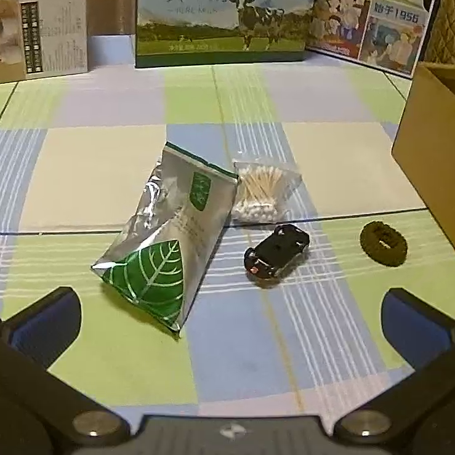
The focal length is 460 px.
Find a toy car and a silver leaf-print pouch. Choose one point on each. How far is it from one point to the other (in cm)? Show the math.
Toy car: at (276, 251), depth: about 39.0 cm
Silver leaf-print pouch: at (170, 245), depth: about 35.9 cm
Offset in the image plane: about 8.7 cm
Depth offset = 39.0 - 35.9 = 3.1 cm
Total distance = sqrt(offset in the image plane^2 + depth offset^2) = sqrt(8.7^2 + 3.1^2) = 9.2 cm
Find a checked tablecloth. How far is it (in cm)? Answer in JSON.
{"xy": [47, 159], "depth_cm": 48.2}
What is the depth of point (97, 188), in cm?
45.7
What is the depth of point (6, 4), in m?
0.529
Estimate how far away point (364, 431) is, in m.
0.058
